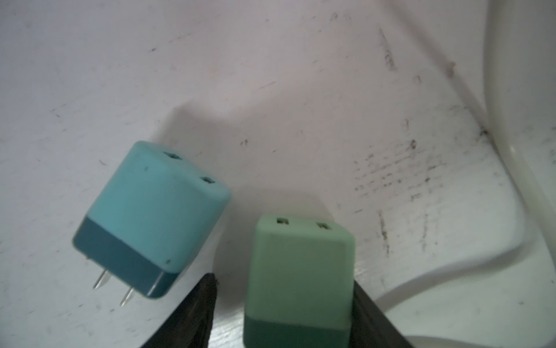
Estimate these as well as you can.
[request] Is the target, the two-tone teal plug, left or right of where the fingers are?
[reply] Left.
